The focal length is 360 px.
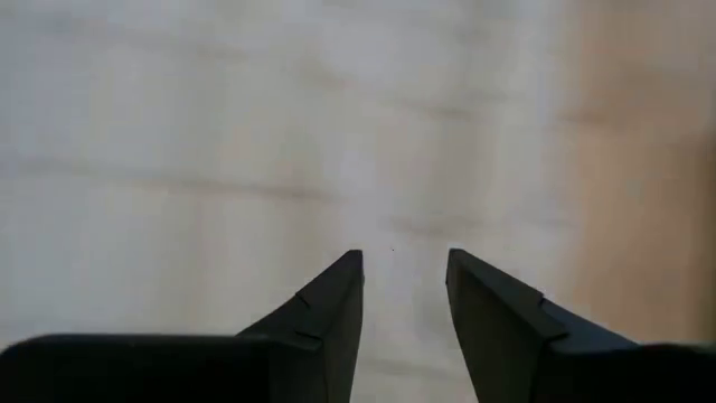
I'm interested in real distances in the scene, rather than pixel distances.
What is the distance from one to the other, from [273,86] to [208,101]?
0.037 meters

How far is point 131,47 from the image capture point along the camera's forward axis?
0.199 m

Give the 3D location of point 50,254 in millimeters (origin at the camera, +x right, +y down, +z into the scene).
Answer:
(-154, 24, 178)

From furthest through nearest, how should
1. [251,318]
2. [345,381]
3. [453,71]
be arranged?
1. [453,71]
2. [251,318]
3. [345,381]

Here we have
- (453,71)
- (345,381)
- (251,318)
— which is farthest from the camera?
(453,71)

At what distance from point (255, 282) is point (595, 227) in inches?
8.50

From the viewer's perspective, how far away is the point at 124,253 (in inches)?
7.24

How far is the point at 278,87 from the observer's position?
0.692 feet

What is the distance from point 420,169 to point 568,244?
0.108 meters

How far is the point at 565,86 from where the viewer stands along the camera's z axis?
0.247m

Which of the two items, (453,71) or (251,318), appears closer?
(251,318)

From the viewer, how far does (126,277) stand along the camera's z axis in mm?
183

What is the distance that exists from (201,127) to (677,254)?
316 millimetres

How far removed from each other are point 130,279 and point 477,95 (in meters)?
0.227

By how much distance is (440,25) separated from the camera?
0.237m

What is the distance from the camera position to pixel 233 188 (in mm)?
198

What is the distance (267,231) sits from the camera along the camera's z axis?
198 millimetres

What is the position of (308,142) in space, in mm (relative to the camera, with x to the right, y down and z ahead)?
(-31, -36, 210)

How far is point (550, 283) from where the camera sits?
0.735 feet

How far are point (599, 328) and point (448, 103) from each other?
0.621 ft

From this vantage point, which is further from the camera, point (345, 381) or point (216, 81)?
point (216, 81)

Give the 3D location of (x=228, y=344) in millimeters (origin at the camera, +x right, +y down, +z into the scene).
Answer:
(-13, 14, 35)
